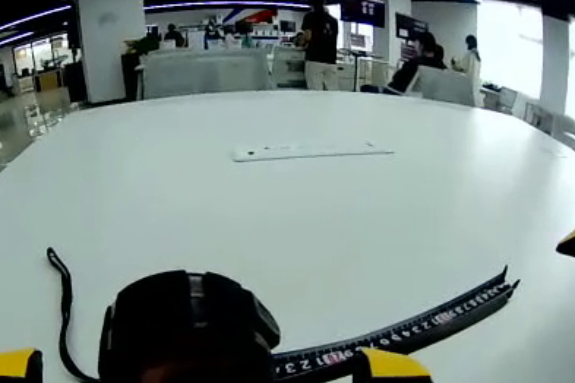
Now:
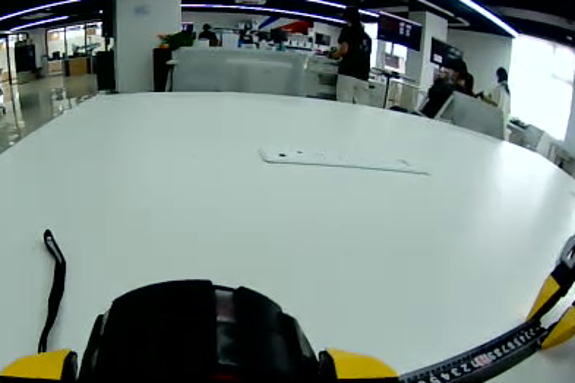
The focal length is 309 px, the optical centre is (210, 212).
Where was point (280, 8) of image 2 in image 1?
out of view
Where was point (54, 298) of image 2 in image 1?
[66, 304]
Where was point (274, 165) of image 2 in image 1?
[249, 164]
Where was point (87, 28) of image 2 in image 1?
[52, 41]
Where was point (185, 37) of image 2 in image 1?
[150, 40]
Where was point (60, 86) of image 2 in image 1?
[33, 103]
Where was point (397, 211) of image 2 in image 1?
[364, 191]
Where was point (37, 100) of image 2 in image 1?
[11, 119]
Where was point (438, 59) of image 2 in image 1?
[404, 33]
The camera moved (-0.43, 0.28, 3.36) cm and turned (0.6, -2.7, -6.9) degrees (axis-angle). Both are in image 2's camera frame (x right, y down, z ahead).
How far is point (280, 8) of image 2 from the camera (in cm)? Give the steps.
Match in image 1: out of view, so can't triangulate
Depth: about 498.3 cm
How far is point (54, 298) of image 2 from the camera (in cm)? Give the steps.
Match in image 1: (66, 304)
Lens distortion: too large to triangulate
Depth: about 18.4 cm
